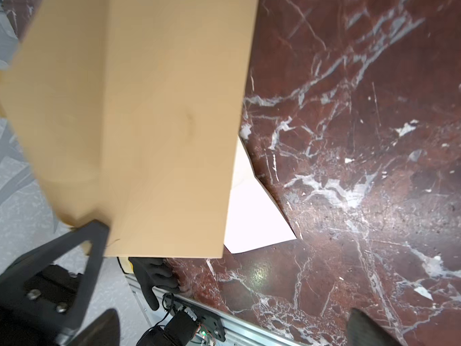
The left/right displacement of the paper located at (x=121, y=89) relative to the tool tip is 8 cm to the left.
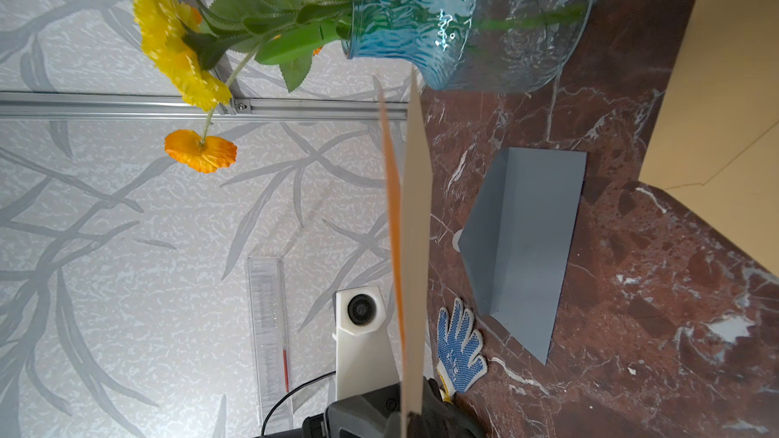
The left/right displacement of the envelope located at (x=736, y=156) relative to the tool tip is 19 cm to the right.
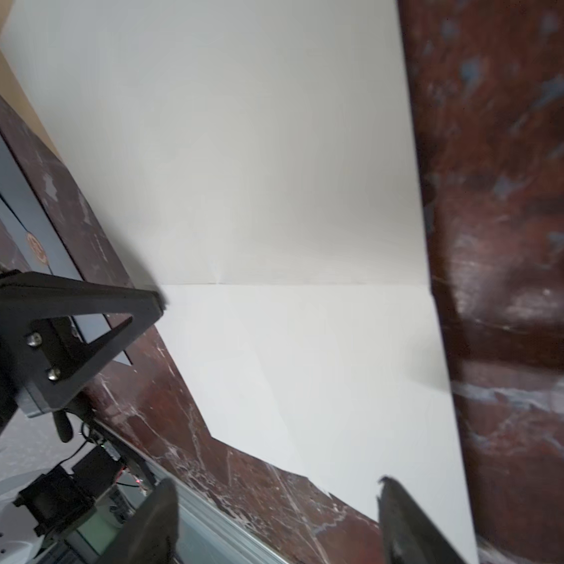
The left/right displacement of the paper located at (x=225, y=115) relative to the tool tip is 2 cm to the left.
